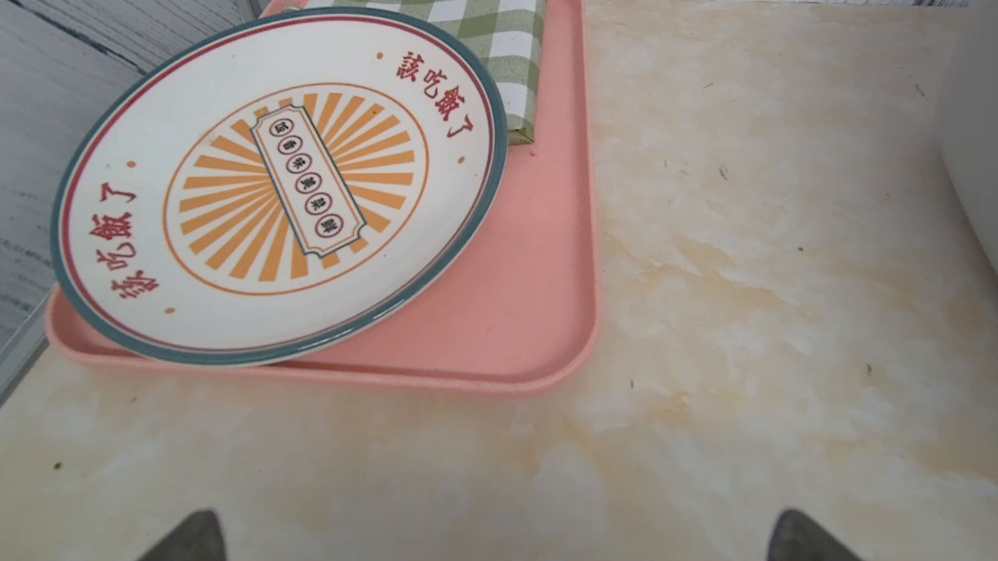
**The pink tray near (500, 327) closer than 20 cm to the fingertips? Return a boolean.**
True

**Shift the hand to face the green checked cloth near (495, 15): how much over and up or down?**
Right by 1.3 cm, up by 3.6 cm

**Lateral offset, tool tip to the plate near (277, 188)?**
Left by 9.2 cm

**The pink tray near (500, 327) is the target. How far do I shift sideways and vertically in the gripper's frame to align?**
Right by 1.0 cm, down by 4.6 cm

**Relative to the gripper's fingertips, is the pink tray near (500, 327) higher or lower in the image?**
Higher

